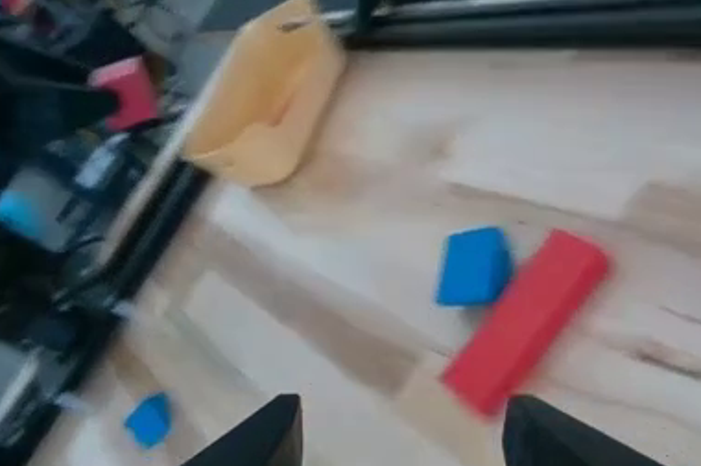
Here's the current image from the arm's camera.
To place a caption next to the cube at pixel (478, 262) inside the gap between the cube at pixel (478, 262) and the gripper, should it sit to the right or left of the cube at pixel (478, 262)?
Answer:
left
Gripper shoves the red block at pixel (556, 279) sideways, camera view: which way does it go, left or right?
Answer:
right
